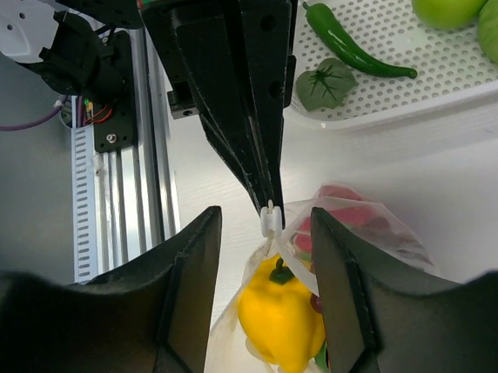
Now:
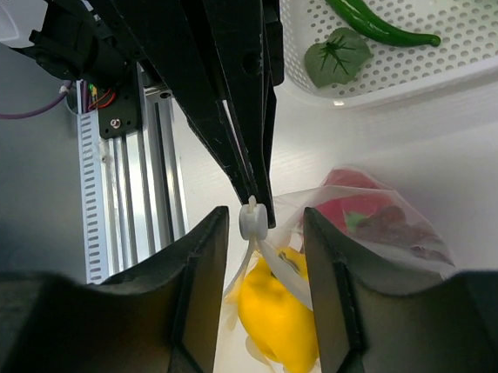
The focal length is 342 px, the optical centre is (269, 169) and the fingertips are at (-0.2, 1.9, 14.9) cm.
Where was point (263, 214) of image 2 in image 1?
[279, 215]
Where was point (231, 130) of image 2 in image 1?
[254, 143]
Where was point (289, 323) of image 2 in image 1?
[287, 323]
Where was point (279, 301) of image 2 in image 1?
[279, 302]
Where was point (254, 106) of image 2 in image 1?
[275, 123]
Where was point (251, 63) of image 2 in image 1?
[275, 89]
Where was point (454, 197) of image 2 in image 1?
[432, 211]
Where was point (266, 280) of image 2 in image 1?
[265, 284]
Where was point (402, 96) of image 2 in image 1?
[384, 121]
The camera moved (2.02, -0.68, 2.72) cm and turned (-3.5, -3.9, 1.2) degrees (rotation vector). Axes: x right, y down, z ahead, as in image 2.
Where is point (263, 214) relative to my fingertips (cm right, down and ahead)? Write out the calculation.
Match in image 1: (279, 215)
Lens distortion: small
Without the rotation = (279, 215) rotated by (3.5, 3.9, -1.2) degrees = (303, 194)
Parallax in x = 303 - 263 = 40 px
Pixels from centre = 303 - 269 = 34 px
Depth = (focal length * move right - pixels from centre * move ahead) / parallax = (342 * 2.02 - 34 * 2.72) / 40 = (690.84 - 92.48) / 40 = 598.36 / 40 = 15.0 cm
Right of the camera = (x - centre x) * depth / focal length = (263 - 269) * 15.0 / 342 = -0.3 cm
Down from the camera = (y - centre y) * depth / focal length = (214 - 169) * 15.0 / 342 = 2.0 cm
From the fingertips = (right, down, depth) - fingertips = (-0.3, 2.0, 15.0) - (-0.2, 1.9, 14.9) = (-0.1, 0.1, 0.1) cm
Would the fingertips close on that exact spot? yes
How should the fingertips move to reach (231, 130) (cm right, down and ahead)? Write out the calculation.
Match in image 1: (254, 143)
Lens distortion: small
Without the rotation = (254, 143) rotated by (3.5, 3.9, -1.2) degrees = (277, 122)
Parallax in x = 277 - 231 = 46 px
Pixels from centre = 277 - 269 = 8 px
Depth = (focal length * move right - pixels from centre * move ahead) / parallax = (342 * 2.02 - 8 * 2.72) / 46 = (690.84 - 21.76) / 46 = 669.08 / 46 = 14.5 cm
Right of the camera = (x - centre x) * depth / focal length = (231 - 269) * 14.5 / 342 = -1.6 cm
Down from the camera = (y - centre y) * depth / focal length = (130 - 169) * 14.5 / 342 = -1.7 cm
From the fingertips = (right, down, depth) - fingertips = (-1.6, -1.7, 14.5) - (-0.2, 1.9, 14.9) = (-1.4, -3.6, -0.4) cm
Would the fingertips close on that exact spot? no
